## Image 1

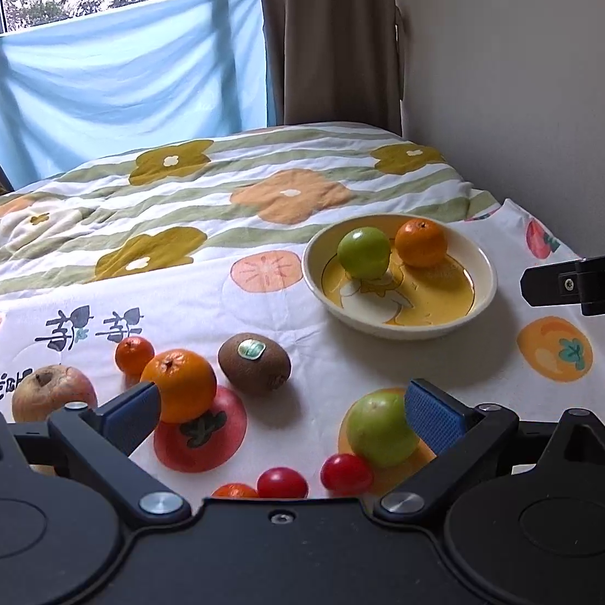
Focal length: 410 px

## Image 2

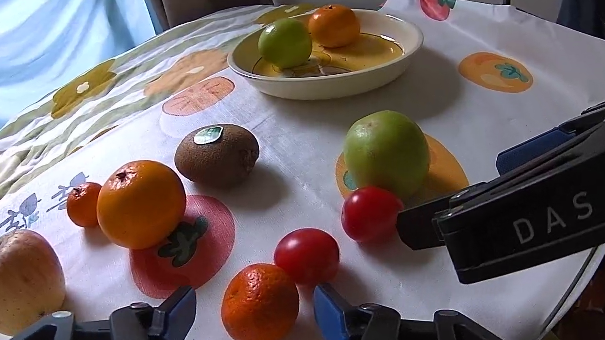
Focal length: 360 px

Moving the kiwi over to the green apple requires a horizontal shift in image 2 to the right.
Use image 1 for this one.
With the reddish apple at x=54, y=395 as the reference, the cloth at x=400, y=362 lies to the right in the picture.
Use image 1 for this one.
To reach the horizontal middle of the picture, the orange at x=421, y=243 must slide left.
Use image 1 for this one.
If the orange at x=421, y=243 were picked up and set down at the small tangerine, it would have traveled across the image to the left.
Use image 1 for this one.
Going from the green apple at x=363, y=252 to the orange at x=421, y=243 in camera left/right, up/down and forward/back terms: 6.6 cm to the right, 1.3 cm up and 1.1 cm forward.
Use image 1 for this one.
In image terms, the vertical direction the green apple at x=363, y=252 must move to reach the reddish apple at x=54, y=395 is down.
